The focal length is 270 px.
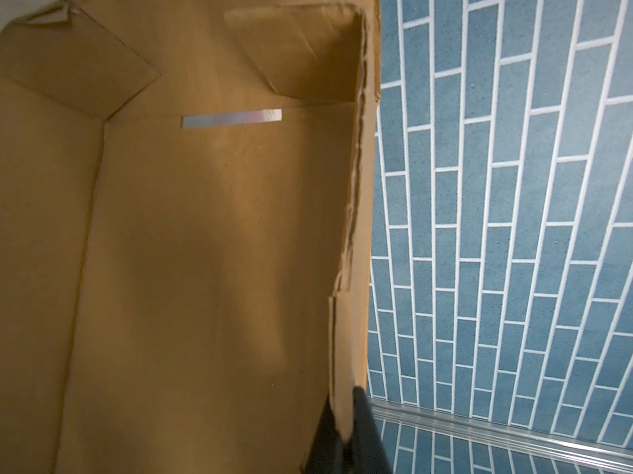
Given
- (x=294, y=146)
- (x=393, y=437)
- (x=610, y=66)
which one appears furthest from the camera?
(x=393, y=437)

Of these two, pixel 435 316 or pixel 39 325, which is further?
pixel 435 316

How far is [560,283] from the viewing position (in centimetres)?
41.0

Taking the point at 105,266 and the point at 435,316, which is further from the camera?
the point at 435,316

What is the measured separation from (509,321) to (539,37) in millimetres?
424

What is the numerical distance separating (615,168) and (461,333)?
355 mm

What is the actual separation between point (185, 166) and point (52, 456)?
0.170 m

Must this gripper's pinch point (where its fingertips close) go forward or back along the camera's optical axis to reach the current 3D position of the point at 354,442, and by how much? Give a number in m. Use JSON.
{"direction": "back", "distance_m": 0.025}

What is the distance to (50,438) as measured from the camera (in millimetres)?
161

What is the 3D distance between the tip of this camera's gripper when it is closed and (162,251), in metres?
0.121

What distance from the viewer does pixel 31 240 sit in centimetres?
15.1

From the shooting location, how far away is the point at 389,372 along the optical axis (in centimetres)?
64.8

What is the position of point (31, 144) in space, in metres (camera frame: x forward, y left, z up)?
(0.150, 0.140, 0.043)

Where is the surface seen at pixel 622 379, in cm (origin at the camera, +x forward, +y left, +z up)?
(42.8, -56.6, -24.6)

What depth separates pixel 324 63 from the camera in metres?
0.108

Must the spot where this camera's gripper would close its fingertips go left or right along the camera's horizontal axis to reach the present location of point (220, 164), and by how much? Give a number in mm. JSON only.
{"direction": "left", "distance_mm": 57}

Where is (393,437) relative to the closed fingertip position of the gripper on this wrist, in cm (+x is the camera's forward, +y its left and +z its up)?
(54.9, -18.7, -42.0)

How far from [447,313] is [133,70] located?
56.2 centimetres

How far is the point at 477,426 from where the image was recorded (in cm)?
59.4

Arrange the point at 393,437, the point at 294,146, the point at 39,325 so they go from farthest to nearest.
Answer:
the point at 393,437 → the point at 39,325 → the point at 294,146

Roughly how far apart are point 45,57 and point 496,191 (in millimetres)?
484

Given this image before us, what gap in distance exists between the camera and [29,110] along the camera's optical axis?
14.9cm

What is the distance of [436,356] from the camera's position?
0.571 metres

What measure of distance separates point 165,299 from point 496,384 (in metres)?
0.670

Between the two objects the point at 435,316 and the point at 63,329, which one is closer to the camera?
the point at 63,329

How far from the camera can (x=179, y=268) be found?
0.151 metres

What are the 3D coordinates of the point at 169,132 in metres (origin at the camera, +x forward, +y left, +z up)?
(0.156, 0.078, 0.053)
